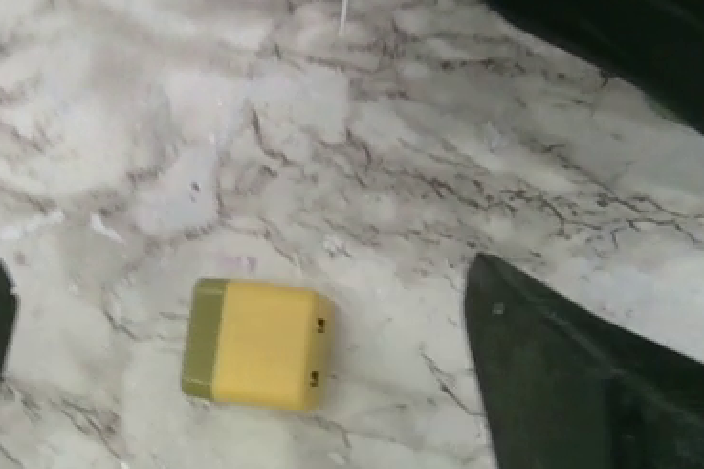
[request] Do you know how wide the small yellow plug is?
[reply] 0.050 m
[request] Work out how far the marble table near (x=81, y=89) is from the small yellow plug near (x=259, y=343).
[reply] 0.149 m
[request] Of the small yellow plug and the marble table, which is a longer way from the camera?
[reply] The marble table
